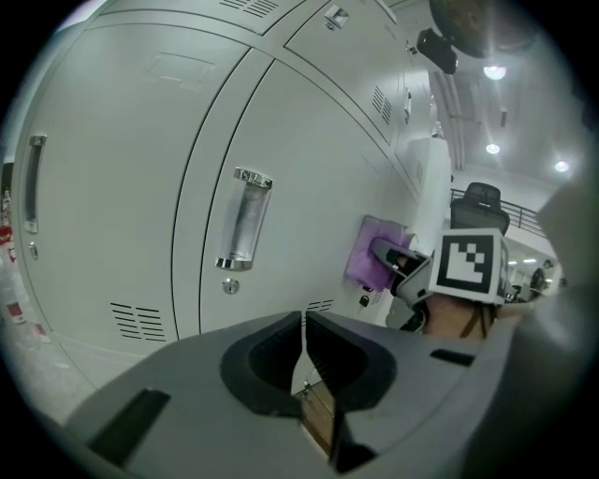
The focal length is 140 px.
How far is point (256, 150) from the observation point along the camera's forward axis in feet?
0.418

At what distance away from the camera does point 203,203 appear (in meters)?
0.118

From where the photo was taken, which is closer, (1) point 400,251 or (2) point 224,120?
(2) point 224,120

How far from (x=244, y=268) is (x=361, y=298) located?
32.5 centimetres

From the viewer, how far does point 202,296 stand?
141mm

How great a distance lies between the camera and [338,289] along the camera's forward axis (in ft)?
0.914

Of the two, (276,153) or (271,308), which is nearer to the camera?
(276,153)

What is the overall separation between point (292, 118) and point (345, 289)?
0.317 meters

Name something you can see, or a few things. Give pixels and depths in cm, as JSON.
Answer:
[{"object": "cloth", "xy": [363, 260], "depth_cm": 25.0}]

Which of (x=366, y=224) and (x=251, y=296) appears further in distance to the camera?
(x=366, y=224)

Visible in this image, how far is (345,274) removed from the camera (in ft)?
0.903

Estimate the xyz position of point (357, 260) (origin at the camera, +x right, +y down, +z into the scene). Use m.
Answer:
(0.107, 0.037, 0.258)

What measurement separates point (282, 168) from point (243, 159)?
1.69 inches

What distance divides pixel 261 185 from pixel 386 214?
0.937 ft

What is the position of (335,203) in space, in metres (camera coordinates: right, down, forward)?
(0.052, -0.056, 0.204)

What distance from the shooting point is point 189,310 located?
0.135 metres

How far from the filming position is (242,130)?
114 millimetres

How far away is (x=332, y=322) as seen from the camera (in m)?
0.081
